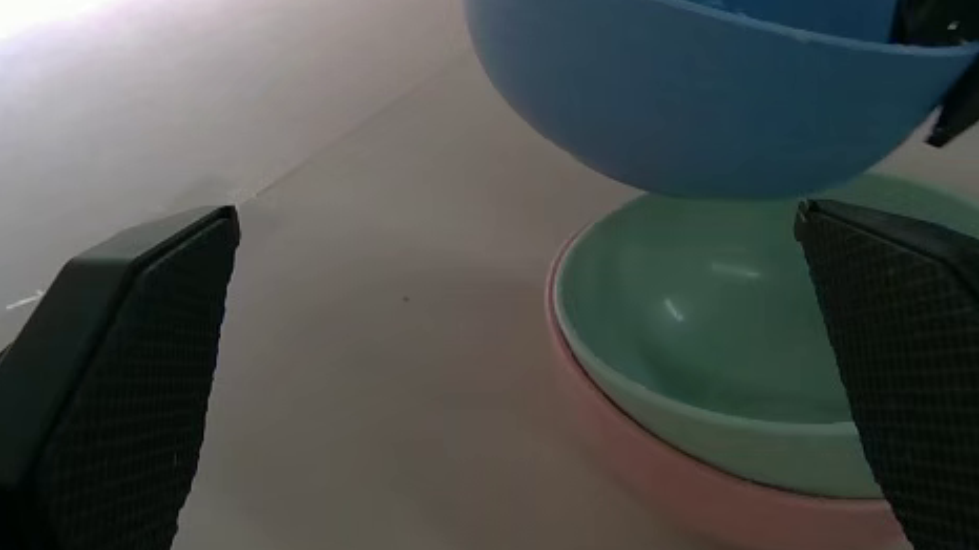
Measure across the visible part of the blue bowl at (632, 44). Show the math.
Physical size ≈ 12.9 cm
Edge pixels: (464, 5), (928, 115)
Size in pixels = √((928 − 464)² + (115 − 5)²) = 477 px
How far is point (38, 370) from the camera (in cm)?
6.4
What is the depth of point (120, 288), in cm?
7.2
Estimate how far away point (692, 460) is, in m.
0.205
